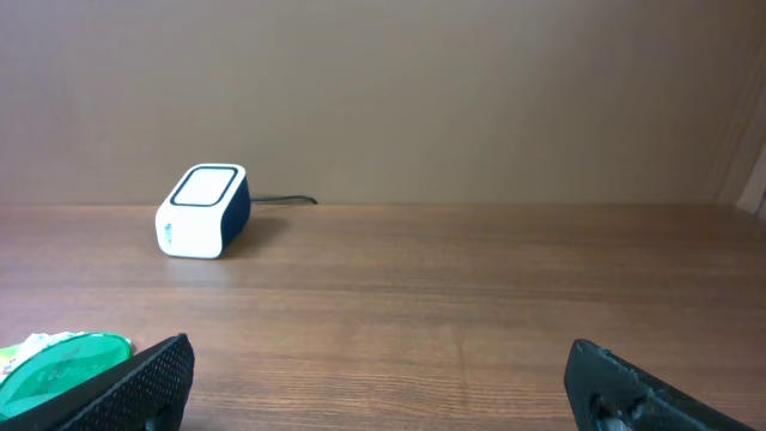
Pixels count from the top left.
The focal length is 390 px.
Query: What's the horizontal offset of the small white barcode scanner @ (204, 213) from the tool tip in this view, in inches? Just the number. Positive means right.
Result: -8.6
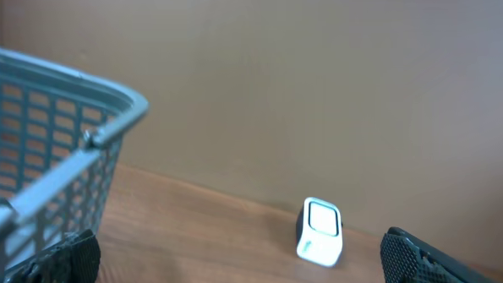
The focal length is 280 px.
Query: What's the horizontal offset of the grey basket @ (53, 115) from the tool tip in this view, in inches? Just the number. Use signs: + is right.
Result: -9.8
